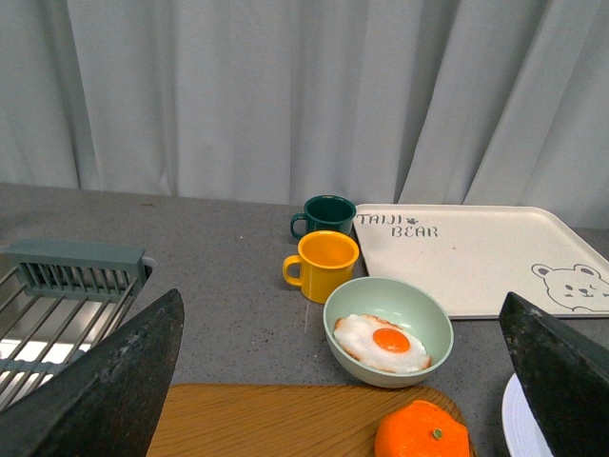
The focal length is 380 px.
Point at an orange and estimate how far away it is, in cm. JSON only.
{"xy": [423, 431], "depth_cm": 28.5}
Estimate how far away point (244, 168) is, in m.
0.662
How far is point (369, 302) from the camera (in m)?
0.447
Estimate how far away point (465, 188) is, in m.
0.680
